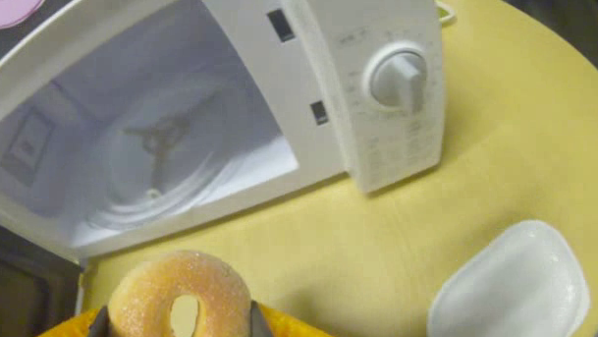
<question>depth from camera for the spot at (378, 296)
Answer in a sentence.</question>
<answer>It's 249 millimeters away.</answer>
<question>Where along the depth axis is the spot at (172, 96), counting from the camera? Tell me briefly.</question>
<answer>Maybe 401 millimeters.</answer>
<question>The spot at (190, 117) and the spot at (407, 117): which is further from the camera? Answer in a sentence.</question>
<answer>The farther one is the spot at (190, 117).</answer>
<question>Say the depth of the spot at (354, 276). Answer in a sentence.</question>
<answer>I'd say 267 millimeters.</answer>
